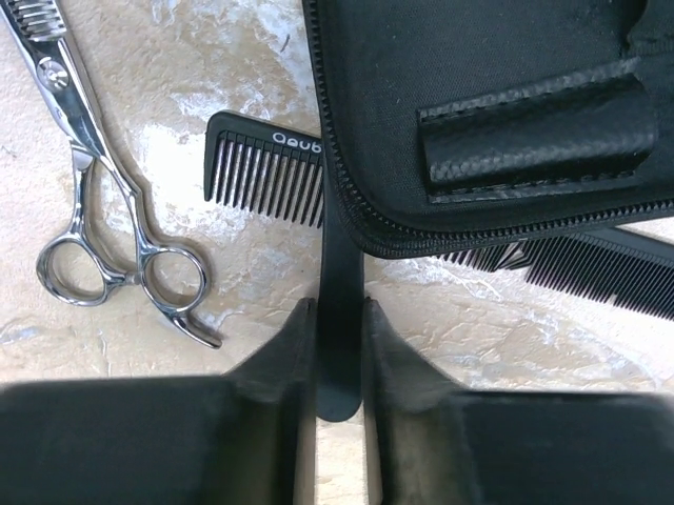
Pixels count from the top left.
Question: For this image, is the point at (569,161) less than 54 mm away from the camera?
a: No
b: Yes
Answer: a: No

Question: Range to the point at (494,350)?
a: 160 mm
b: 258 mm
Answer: a: 160 mm

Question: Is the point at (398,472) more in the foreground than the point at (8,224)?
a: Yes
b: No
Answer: a: Yes

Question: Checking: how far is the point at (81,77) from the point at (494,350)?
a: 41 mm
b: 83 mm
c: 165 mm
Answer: c: 165 mm

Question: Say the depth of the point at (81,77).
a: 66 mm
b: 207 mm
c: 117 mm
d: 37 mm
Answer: c: 117 mm

